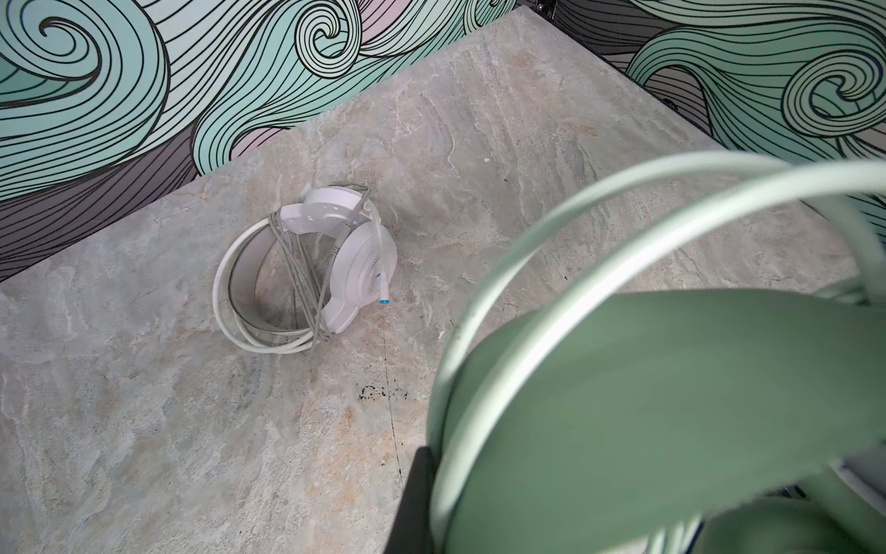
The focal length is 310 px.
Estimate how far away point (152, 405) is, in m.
0.367
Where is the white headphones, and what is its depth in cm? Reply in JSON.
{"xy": [333, 210], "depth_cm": 35.9}
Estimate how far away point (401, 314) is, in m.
0.402
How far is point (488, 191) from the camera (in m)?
0.471
